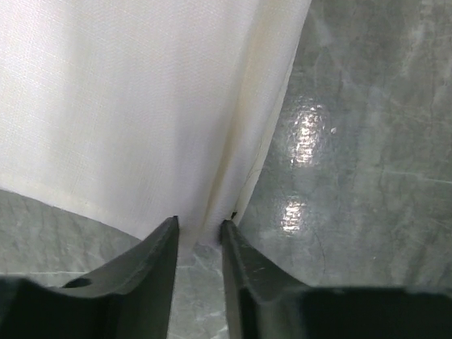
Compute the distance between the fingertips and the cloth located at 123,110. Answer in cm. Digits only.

6.6

